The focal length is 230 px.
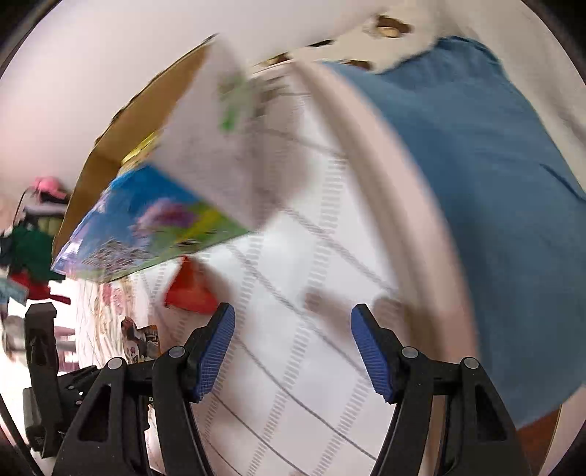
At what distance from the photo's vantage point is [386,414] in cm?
11.9

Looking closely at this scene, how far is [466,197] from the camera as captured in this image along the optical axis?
12.6 cm

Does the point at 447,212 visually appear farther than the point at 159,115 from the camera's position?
No

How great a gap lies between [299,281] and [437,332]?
99 mm

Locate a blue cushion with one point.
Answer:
(494, 182)

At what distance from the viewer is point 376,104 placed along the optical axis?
0.502ft

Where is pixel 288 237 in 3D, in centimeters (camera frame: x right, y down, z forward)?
(-0.2, -0.8, 16.6)

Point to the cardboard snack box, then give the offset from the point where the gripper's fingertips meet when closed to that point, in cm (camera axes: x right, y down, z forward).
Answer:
(121, 146), offset (-31.7, -22.5, 17.1)

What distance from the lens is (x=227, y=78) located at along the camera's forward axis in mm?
168

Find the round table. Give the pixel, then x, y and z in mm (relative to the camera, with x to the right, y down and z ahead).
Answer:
(414, 204), at (76, -27, 124)

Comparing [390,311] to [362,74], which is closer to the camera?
[390,311]

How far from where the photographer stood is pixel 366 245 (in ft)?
0.45

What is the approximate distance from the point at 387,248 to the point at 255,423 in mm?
175

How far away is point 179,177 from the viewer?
4.45 inches

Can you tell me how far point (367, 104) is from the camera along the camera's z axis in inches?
6.01

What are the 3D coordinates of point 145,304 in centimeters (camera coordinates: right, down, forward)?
(-17.1, 6.6, 22.0)

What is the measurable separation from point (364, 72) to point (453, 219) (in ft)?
0.66

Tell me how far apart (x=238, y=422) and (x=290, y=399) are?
5.9cm

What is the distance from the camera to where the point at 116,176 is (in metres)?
0.34
